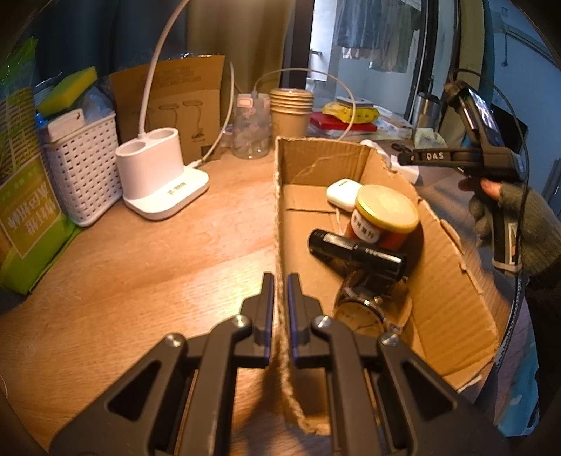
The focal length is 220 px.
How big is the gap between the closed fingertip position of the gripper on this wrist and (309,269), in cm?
5.5

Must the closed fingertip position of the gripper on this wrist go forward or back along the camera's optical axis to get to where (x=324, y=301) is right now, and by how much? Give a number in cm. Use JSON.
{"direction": "forward", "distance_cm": 2.5}

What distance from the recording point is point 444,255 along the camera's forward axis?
0.124 meters

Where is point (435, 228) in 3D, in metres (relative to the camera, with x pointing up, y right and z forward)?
(-0.001, 0.124, 0.137)

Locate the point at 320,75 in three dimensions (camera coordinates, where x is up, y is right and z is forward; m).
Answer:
(1.621, 0.454, 1.870)

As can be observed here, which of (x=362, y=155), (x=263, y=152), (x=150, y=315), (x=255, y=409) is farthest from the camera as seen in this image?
(x=263, y=152)

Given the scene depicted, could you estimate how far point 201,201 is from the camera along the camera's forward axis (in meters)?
0.245

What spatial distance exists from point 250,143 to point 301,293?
28.3cm

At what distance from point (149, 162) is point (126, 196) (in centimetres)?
5.5

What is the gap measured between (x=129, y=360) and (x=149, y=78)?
0.900 ft

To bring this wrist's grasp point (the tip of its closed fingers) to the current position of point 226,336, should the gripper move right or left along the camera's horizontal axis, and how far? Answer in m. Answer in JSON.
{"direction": "left", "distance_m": 0.019}

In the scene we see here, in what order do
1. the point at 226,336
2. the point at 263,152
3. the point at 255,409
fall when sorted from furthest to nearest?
the point at 263,152 → the point at 255,409 → the point at 226,336

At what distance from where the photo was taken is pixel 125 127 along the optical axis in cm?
22.6

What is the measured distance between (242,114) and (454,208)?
38.5 cm

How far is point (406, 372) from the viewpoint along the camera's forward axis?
5.1 cm

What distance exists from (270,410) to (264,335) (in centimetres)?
7.6

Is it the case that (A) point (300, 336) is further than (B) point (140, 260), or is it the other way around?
(B) point (140, 260)

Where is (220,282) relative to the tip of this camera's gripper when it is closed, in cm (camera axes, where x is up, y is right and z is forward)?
(-1.1, -4.7, 3.6)

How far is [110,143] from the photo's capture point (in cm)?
19.2

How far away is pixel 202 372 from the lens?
52 millimetres

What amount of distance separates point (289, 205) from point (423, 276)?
15.8cm

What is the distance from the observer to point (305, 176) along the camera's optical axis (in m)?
0.270

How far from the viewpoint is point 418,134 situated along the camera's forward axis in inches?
18.51

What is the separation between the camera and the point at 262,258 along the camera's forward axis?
0.622ft

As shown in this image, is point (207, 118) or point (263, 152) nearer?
point (207, 118)

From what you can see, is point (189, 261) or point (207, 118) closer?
point (189, 261)

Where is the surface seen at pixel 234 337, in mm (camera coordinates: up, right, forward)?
(-41, -16, 71)
